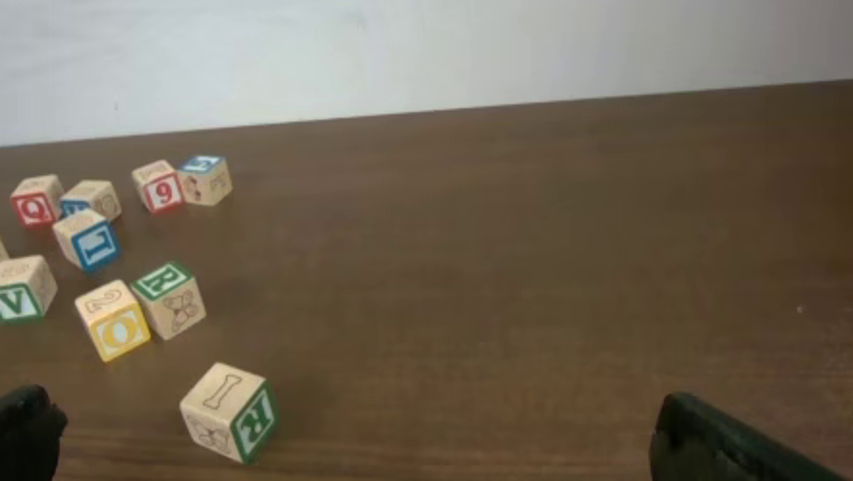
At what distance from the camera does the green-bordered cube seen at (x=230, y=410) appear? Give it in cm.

I'd say 28.2 cm.

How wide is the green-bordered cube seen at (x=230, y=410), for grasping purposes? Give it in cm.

Roughly 4.2 cm.

